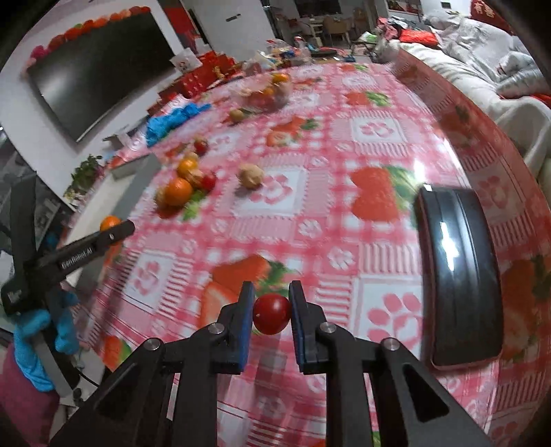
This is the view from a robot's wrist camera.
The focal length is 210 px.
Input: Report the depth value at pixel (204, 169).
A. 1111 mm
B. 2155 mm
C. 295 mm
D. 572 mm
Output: C. 295 mm
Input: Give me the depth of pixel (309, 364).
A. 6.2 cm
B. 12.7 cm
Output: A. 6.2 cm
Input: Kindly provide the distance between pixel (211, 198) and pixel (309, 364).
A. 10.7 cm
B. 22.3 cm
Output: B. 22.3 cm
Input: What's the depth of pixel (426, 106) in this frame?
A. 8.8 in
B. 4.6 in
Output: A. 8.8 in
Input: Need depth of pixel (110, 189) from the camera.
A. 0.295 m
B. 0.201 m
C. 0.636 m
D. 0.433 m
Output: D. 0.433 m
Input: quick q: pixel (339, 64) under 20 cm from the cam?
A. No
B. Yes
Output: A. No
